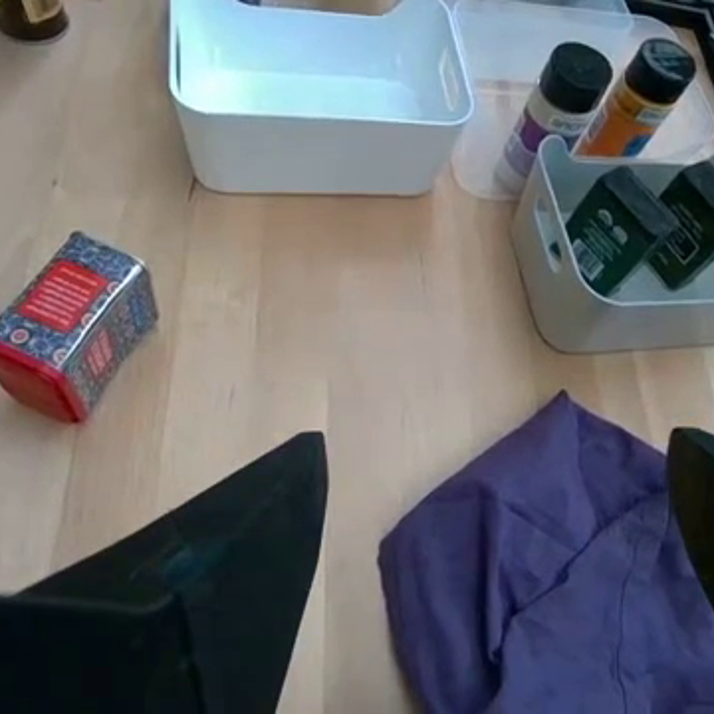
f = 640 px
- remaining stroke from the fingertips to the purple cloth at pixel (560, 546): 214 millimeters.
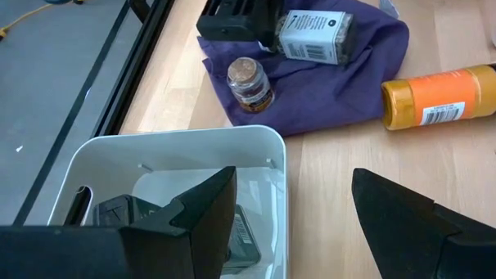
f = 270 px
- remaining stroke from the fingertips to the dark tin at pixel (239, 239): 83 millimeters.
